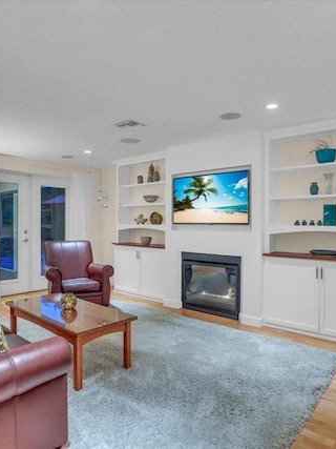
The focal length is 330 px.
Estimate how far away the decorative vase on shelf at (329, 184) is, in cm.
366.0
